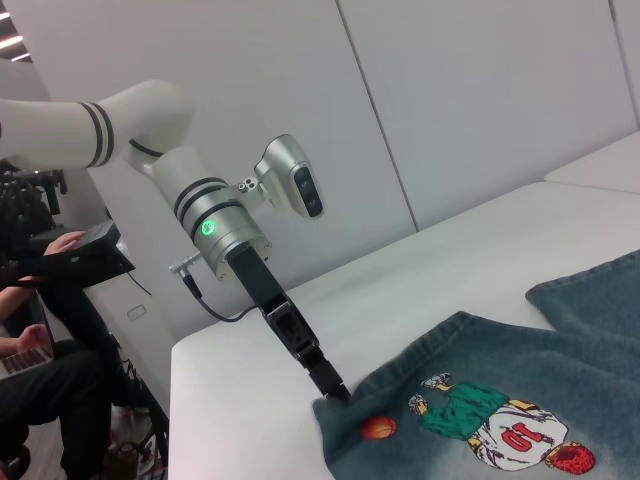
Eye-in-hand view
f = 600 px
<question>Which would the camera see as farther away: point (110, 176) or point (613, 100)?</question>
<answer>point (613, 100)</answer>
<question>What distance is point (51, 68) from the camera at?</question>
<answer>~793 mm</answer>
<question>Depth to point (274, 98), please.</question>
<answer>~856 mm</answer>
<question>How far is point (190, 308) from me, looking through this camera?</question>
<answer>~901 mm</answer>
<question>Depth of point (538, 135) from the viewer?</question>
<answer>~952 mm</answer>
<question>Measure point (190, 308) to point (51, 68), straight line.</question>
<answer>~375 mm</answer>
<question>So how far away from us is point (566, 193) in this picture?</question>
<answer>~846 mm</answer>
